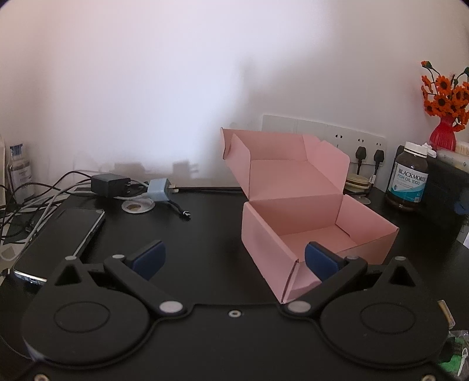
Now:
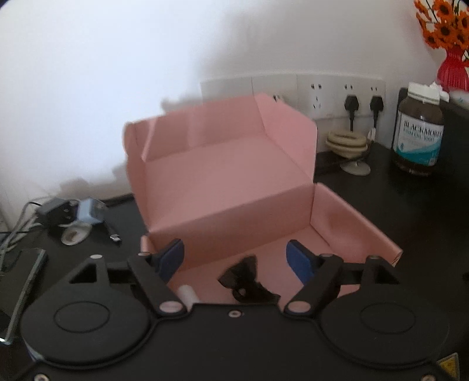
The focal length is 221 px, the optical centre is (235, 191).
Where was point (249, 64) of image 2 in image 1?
[297, 110]
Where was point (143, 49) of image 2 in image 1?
[227, 76]
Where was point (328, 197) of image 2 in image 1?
[352, 202]
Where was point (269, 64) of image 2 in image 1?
[310, 113]
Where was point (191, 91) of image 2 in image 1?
[253, 120]
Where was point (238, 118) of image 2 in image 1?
[292, 147]
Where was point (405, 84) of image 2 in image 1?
[403, 143]
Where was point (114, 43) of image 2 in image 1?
[206, 62]
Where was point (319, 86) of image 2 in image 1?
[341, 137]
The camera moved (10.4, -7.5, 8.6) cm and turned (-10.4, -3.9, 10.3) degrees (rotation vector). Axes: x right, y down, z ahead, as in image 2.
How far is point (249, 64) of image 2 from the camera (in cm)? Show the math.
In image 1: (297, 110)
Lens distortion: too large to triangulate
Depth by eye ≈ 31.7 cm
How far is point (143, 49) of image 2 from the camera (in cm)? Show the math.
In image 1: (227, 76)
Lens distortion: too large to triangulate
Depth by eye ≈ 26.5 cm
